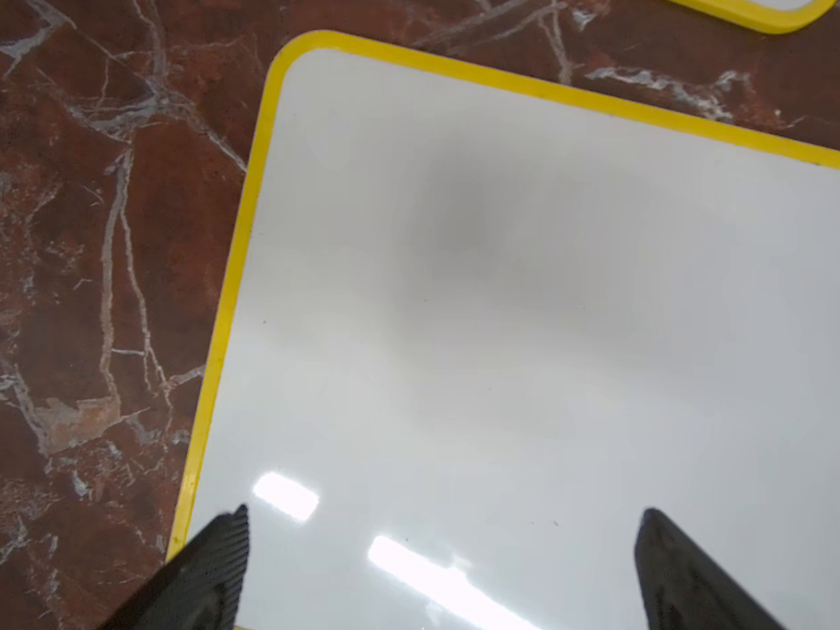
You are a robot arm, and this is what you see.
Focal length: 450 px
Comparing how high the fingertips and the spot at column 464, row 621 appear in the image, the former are higher.
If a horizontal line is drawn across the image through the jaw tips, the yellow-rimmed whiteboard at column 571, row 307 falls above it.
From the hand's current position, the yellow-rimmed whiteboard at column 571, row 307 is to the right.
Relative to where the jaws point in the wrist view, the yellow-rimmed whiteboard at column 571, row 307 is 0.6cm up.
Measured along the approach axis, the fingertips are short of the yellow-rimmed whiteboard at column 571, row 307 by 8.0cm.
